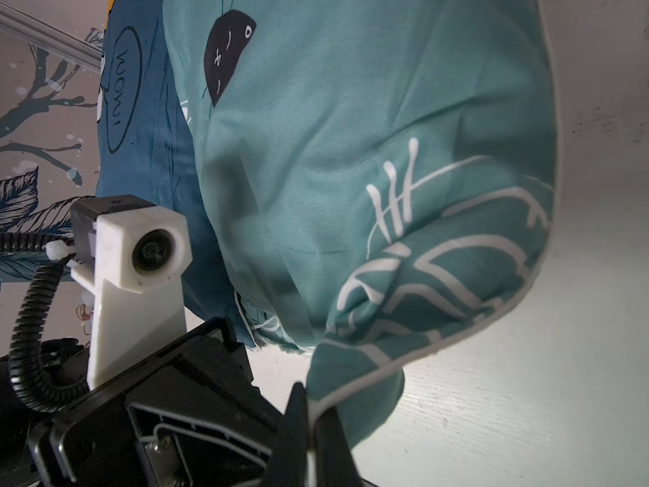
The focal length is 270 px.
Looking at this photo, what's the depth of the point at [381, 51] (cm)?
About 10.7 cm
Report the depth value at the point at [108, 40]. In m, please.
About 0.417 m
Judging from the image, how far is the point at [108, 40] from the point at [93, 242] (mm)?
About 499 mm
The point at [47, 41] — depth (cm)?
About 60.2 cm
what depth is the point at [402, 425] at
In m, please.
About 0.260 m
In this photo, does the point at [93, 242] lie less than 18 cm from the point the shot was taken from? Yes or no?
Yes
